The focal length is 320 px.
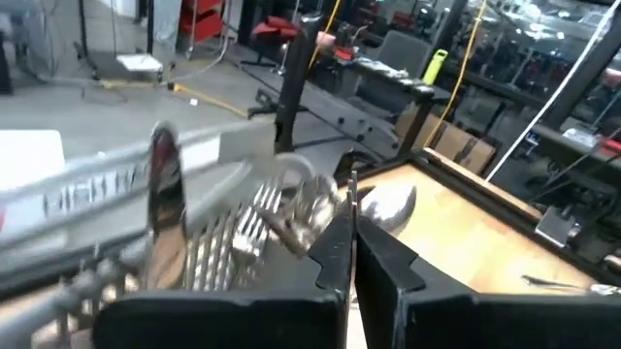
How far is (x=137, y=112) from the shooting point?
7.525ft

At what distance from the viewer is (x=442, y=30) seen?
3.094 meters

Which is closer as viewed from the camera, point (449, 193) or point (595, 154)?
point (449, 193)

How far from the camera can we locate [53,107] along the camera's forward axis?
6.634 feet

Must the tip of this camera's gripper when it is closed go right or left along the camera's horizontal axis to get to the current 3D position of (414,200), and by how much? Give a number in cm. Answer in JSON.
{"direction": "right", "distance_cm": 6.1}

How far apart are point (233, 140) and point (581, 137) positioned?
3.447 feet

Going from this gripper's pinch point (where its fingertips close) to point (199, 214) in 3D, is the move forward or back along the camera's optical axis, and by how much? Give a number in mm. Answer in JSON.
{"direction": "forward", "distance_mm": 53}

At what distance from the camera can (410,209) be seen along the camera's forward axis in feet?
0.719

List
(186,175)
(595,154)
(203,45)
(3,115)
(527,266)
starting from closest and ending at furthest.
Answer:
(186,175) < (527,266) < (595,154) < (3,115) < (203,45)

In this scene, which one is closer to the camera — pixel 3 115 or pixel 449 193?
pixel 449 193

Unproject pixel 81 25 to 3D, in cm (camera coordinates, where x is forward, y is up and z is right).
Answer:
(256.1, 125.6, -190.9)

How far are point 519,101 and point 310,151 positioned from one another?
2.207m

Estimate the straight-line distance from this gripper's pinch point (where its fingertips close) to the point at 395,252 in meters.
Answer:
0.035

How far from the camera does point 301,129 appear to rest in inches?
118.86

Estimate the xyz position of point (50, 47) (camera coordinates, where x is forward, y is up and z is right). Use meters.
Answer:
(2.429, 1.016, -2.052)

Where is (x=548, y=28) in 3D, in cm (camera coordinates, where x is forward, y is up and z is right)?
(289.0, 139.1, 218.9)

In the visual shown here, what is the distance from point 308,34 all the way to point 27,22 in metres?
1.956

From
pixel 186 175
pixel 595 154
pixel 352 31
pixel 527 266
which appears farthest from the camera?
pixel 352 31

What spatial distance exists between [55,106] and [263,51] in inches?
105.24

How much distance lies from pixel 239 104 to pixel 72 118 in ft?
4.484

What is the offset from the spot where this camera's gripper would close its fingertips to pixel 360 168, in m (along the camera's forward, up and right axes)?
(0.502, 0.038, 0.081)

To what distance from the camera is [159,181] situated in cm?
11.4

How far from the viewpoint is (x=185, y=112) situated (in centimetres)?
252.2

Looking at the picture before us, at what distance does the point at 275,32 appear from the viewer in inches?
95.78

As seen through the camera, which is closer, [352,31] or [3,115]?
[3,115]

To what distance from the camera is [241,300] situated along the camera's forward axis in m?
0.035

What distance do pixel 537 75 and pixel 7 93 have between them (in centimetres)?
430.4
